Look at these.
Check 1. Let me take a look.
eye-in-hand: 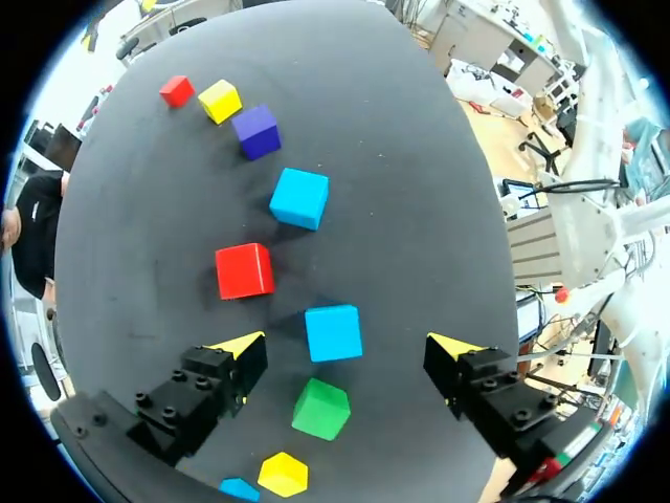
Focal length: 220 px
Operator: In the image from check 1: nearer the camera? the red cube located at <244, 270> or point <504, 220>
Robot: The red cube located at <244, 270>
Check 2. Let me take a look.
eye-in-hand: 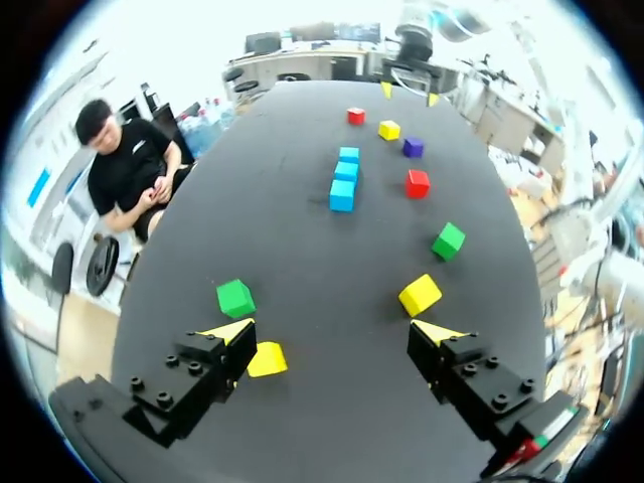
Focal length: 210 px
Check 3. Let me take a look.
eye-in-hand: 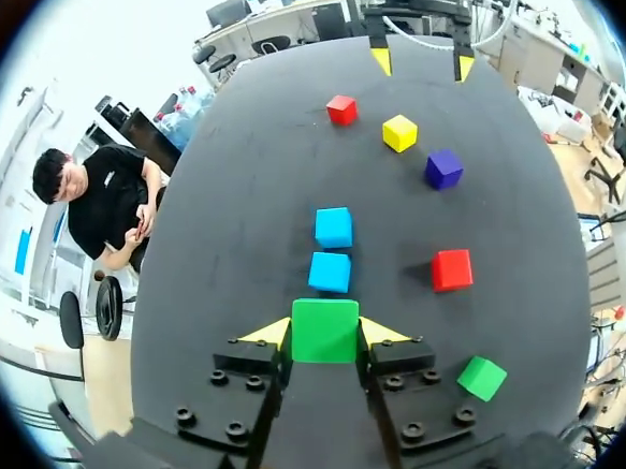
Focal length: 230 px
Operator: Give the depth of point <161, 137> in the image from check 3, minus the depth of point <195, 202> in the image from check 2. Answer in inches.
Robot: 44.7 inches
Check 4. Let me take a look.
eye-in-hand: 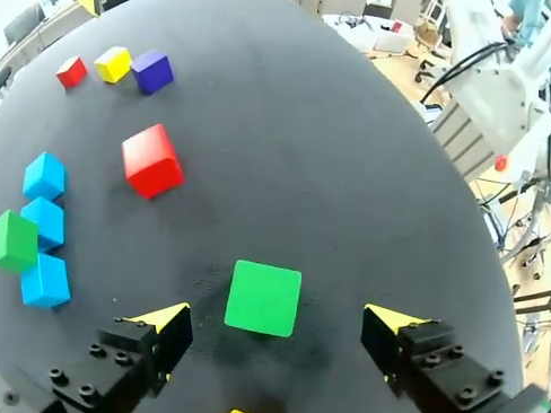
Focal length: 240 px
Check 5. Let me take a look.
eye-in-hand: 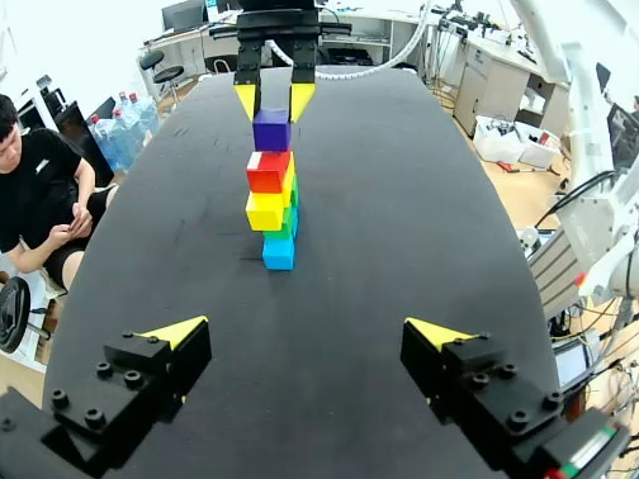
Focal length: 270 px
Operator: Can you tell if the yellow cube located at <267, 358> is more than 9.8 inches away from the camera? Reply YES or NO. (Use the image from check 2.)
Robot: NO
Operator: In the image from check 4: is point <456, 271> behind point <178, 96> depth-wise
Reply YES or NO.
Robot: NO
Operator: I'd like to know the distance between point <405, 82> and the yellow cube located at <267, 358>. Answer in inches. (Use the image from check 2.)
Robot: 115.7 inches
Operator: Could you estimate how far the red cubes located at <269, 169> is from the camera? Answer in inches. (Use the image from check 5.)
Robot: 9.2 inches
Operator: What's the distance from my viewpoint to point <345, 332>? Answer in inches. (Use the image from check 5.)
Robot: 10.4 inches
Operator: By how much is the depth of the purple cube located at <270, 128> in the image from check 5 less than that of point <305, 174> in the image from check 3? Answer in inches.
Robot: 2.4 inches
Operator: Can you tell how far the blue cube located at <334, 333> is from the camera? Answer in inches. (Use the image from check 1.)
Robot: 4.8 inches
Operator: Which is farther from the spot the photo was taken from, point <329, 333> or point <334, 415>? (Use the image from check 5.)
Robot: Point <329, 333>
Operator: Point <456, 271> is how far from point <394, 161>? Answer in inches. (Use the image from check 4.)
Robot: 3.8 inches
